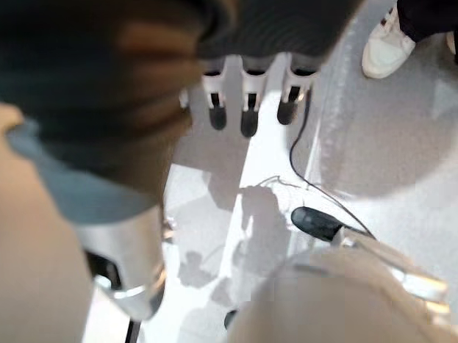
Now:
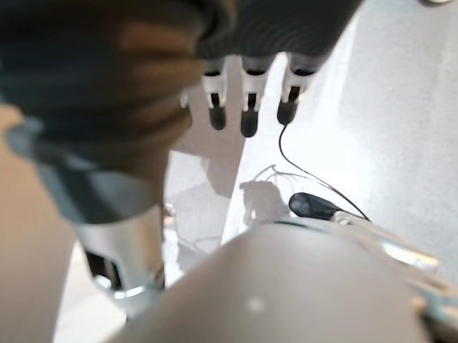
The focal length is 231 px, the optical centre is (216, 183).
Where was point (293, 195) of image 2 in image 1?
[296, 208]
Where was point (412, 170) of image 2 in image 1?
[413, 184]
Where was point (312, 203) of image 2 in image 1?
[315, 218]
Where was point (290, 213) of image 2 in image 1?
[291, 226]
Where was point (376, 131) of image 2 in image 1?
[377, 146]
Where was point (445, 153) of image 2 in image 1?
[445, 168]
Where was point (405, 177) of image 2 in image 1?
[406, 191]
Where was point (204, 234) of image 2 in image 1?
[206, 248]
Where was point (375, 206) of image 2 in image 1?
[377, 220]
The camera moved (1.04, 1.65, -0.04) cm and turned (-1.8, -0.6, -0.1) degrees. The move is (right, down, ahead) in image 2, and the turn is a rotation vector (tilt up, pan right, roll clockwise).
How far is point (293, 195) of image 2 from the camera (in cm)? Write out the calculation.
Match in image 1: (296, 208)
Lens distortion: small
Corrected for the turn = (296, 208) rotated by (1.8, 0.6, 0.1) degrees = (298, 201)
Shift in y = 201 - 195 = 6 px, too small to triangulate
Depth by eye ≈ 56.6 cm
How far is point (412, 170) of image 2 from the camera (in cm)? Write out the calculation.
Match in image 1: (413, 184)
Lens distortion: small
Corrected for the turn = (413, 184) rotated by (1.8, 0.6, 0.1) degrees = (417, 177)
Shift in y = 177 - 170 = 7 px, too small to triangulate
Depth by eye ≈ 50.8 cm
